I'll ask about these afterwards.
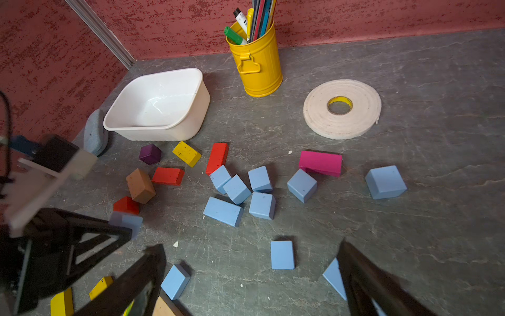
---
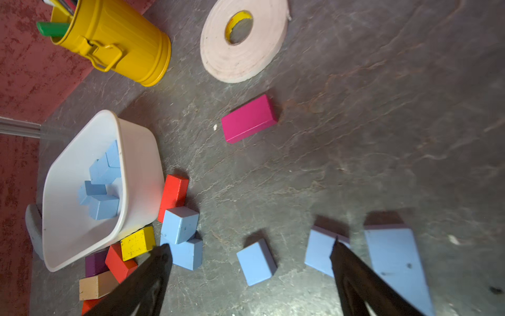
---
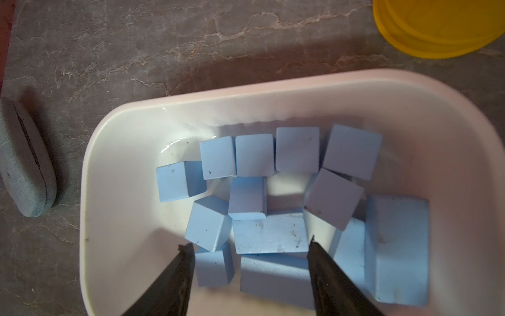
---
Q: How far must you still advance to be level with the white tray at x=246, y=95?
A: Around 4.4 cm
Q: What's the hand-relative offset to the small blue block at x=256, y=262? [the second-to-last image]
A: 0.6 cm right, 7.5 cm down and 4.7 cm forward
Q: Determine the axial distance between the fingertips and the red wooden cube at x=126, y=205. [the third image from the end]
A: Around 18.7 cm
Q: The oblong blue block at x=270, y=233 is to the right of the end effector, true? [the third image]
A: Yep
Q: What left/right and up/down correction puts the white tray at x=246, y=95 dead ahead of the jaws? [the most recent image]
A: 0.3 cm left and 7.0 cm up
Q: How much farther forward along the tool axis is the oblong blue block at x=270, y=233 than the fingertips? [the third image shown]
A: Around 4.0 cm
